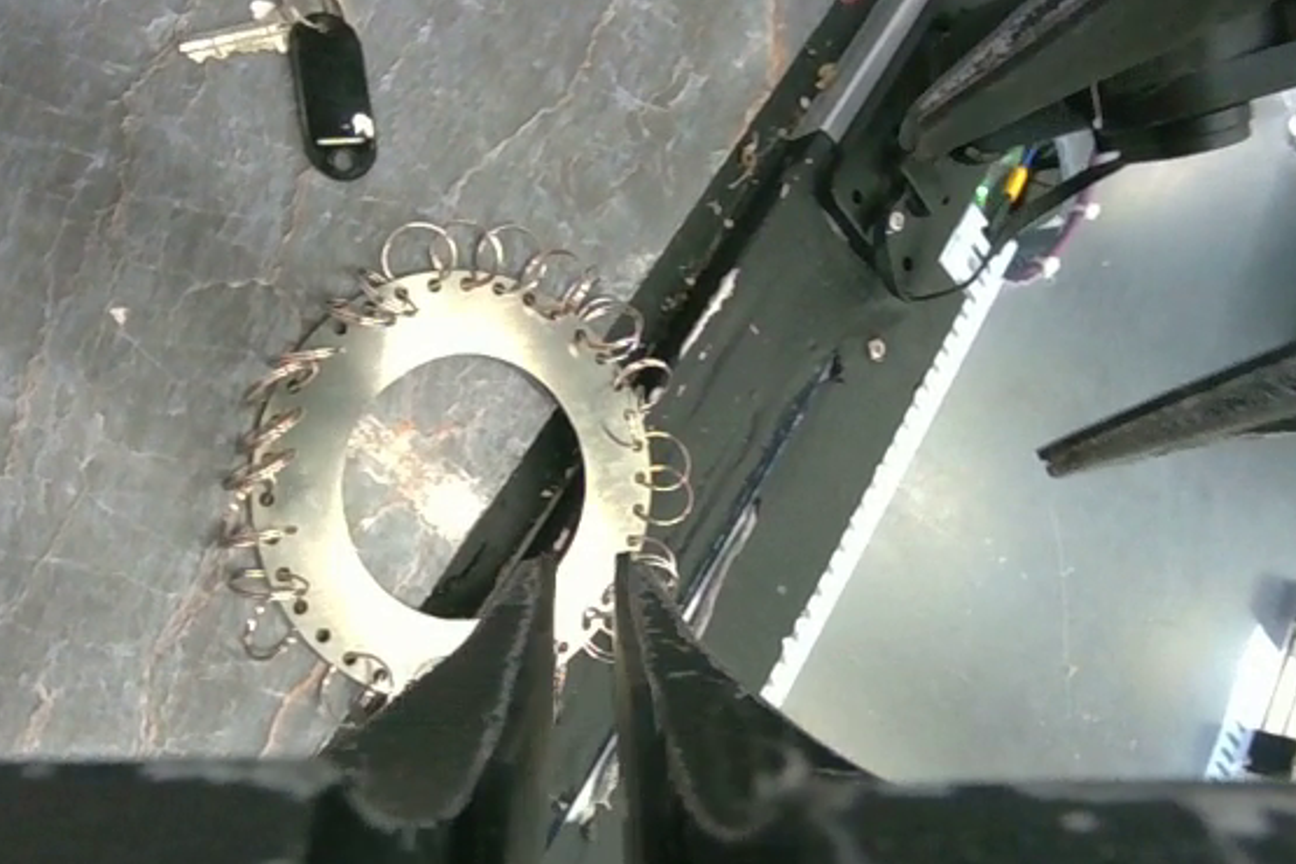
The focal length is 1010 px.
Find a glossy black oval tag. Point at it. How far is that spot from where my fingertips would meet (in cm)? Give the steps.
Where the fingertips would meet: pixel (583, 577), depth: about 14.9 cm
Glossy black oval tag: pixel (328, 61), depth: about 29.8 cm
Forward = object depth - fingertip depth = 29.8 - 14.9 = 14.9 cm
Right of the fingertips: about -7.7 cm
Down from the fingertips: about -13.4 cm
Distance = sqrt(forward^2 + right^2 + down^2) = sqrt(14.9^2 + (-7.7)^2 + (-13.4)^2) = 21.5 cm
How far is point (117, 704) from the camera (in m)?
0.28
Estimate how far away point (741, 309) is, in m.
0.40
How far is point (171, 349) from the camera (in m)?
0.28
